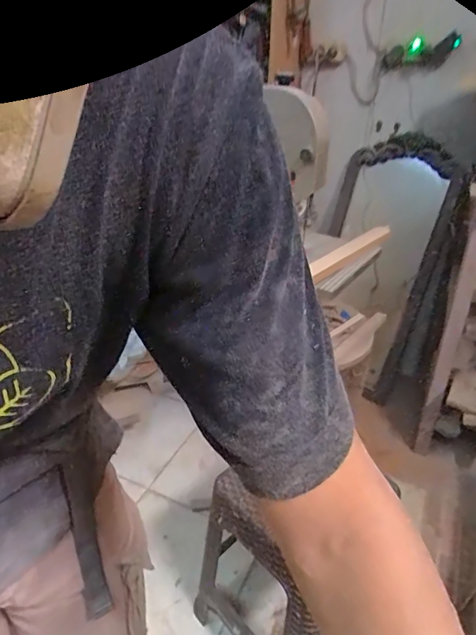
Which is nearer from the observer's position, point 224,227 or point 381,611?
point 224,227

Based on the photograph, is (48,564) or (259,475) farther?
(48,564)

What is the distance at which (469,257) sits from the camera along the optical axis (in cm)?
109.9

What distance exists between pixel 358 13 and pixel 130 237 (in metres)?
1.443

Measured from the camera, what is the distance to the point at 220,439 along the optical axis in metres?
0.241

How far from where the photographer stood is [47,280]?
206 millimetres

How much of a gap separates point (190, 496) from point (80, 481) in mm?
999

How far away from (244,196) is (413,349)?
1457 mm

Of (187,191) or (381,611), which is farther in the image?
(381,611)

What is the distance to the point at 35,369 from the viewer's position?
0.233 meters

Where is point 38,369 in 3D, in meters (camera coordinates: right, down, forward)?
(-0.103, 0.027, 0.235)

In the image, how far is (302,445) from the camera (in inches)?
9.20

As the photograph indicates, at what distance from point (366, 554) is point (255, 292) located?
0.153m

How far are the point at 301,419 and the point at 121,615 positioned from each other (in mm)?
491

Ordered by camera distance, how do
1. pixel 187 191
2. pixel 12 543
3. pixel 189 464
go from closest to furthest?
pixel 187 191 → pixel 12 543 → pixel 189 464

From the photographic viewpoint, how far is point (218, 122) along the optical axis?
195 mm

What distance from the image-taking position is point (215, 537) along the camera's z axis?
0.899 meters

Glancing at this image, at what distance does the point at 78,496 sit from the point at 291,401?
32.5cm

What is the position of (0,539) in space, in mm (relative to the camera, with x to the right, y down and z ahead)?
(-210, 196, 400)

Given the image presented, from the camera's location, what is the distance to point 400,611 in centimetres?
23.9

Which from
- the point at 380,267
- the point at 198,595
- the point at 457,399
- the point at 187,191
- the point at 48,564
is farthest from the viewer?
the point at 380,267

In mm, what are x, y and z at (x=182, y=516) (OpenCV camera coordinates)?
(-165, 587, 1333)

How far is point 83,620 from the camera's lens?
20.80 inches
